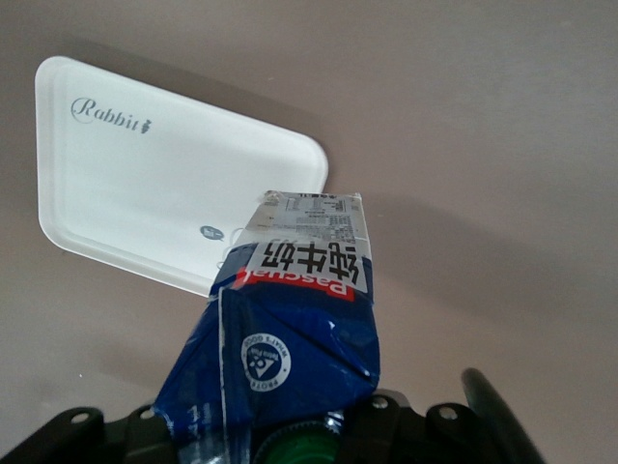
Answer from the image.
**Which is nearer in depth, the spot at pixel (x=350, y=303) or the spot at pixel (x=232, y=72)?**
The spot at pixel (x=350, y=303).

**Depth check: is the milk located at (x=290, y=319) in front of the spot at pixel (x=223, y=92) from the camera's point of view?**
Yes.

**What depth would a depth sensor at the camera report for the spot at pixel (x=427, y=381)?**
0.476m.

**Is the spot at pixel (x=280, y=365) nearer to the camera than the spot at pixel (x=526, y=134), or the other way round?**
The spot at pixel (x=280, y=365).

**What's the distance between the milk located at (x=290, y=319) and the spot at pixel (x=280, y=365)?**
0.017m.

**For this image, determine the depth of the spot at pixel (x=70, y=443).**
0.096m.

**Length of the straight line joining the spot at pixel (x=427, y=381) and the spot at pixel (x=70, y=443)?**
0.455m.

